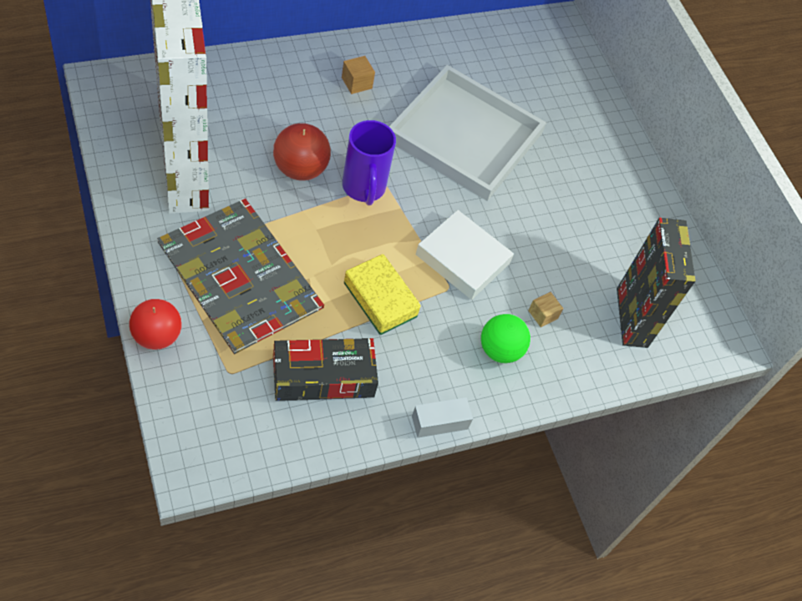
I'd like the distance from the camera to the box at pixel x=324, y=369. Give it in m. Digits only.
1.33
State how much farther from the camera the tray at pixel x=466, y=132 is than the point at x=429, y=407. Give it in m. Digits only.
0.29
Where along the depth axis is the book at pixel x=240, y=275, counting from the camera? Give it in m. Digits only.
1.42
